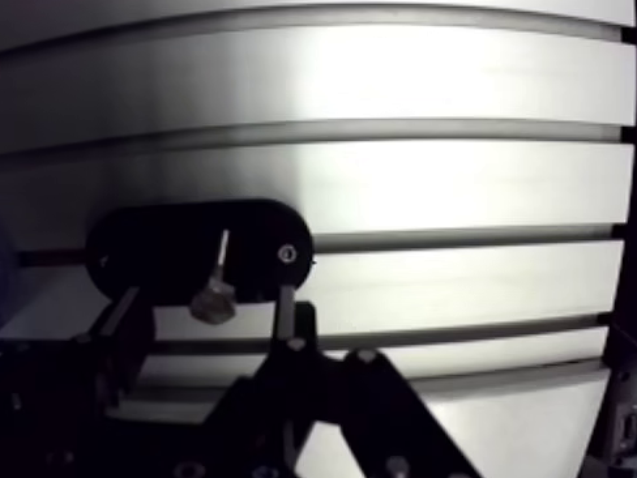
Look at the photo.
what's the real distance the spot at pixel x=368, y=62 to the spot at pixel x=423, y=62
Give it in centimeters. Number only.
2.3

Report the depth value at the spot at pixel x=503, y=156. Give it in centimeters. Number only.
21.2

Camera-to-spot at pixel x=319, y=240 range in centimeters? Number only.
22.7

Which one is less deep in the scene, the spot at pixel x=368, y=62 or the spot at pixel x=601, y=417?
spot at pixel x=368, y=62

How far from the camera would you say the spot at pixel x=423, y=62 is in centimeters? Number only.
19.9

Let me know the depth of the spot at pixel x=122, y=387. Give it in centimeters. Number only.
13.7

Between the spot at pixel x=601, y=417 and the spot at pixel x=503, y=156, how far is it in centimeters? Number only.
17.5

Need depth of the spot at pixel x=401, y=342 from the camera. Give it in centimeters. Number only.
24.4

